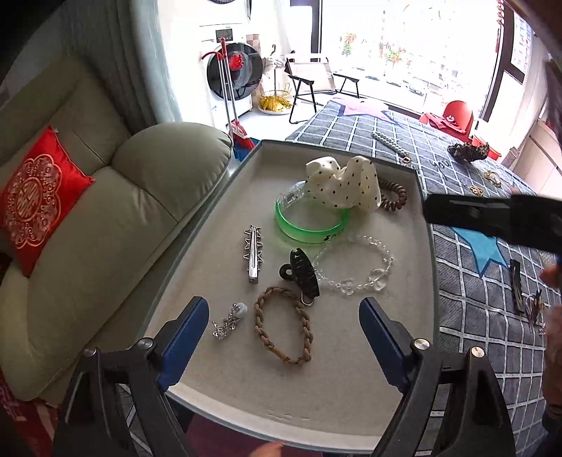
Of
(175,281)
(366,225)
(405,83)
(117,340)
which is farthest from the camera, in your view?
(405,83)

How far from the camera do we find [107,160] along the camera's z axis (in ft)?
1.931

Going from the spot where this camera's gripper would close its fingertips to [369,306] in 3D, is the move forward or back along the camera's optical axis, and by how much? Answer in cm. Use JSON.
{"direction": "back", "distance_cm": 3.7}

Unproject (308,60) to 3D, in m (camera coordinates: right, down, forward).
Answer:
(0.198, -1.414, 1.268)

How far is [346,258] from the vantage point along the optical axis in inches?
7.64

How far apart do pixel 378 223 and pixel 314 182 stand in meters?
0.082

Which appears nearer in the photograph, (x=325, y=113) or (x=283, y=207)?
(x=283, y=207)

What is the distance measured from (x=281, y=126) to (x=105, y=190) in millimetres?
1440

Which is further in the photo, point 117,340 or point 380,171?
point 117,340

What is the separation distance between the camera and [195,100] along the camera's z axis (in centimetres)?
81.9

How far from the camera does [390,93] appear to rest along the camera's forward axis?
5.017ft

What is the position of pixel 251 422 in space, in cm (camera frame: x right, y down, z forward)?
(-2.2, 12.5, 10.9)

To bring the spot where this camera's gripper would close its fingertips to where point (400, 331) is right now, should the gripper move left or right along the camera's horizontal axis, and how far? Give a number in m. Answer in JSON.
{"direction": "right", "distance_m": 0.048}

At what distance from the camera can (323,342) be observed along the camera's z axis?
151 mm

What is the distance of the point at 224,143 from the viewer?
0.467 meters

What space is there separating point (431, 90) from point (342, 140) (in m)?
2.007

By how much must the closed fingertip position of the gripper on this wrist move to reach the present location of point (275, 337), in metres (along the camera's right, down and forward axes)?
(-0.006, 0.039, 0.024)

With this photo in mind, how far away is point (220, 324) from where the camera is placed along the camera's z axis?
0.159 meters

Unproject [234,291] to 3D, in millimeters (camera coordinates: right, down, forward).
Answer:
(-41, 43, 177)

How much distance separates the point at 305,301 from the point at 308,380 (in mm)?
64

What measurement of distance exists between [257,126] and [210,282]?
1.666 metres

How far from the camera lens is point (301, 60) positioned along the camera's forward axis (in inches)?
49.49

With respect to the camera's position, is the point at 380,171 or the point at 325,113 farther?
the point at 325,113

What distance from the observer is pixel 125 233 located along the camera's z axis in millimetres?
348

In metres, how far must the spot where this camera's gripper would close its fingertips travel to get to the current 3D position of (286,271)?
0.054

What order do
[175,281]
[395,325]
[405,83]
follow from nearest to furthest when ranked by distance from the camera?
[395,325] < [175,281] < [405,83]
